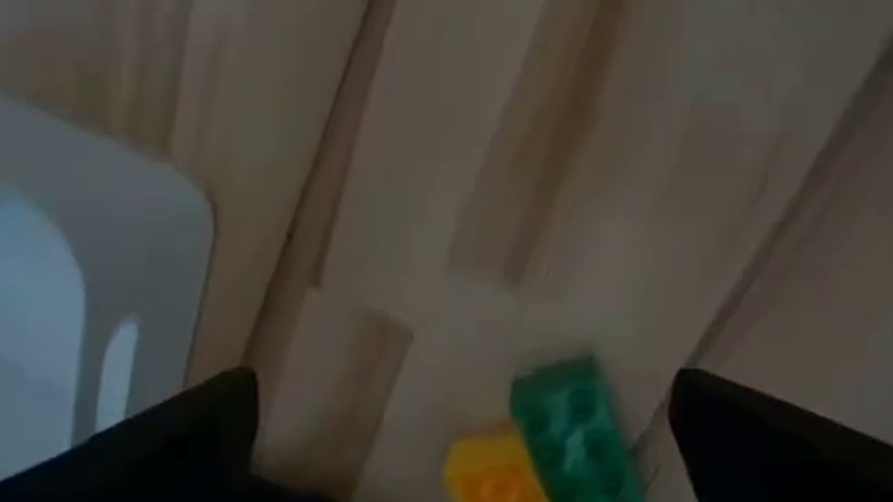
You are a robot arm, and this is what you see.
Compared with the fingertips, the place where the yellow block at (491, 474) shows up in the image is lower.
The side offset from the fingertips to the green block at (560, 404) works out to 39 mm to the right.
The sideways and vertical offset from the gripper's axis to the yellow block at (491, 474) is 17 mm to the right and 83 mm down.
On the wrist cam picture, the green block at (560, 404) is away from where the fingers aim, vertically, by 52 mm down.
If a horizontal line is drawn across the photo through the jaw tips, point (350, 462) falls below it.
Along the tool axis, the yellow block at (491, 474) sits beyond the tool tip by 90 mm.
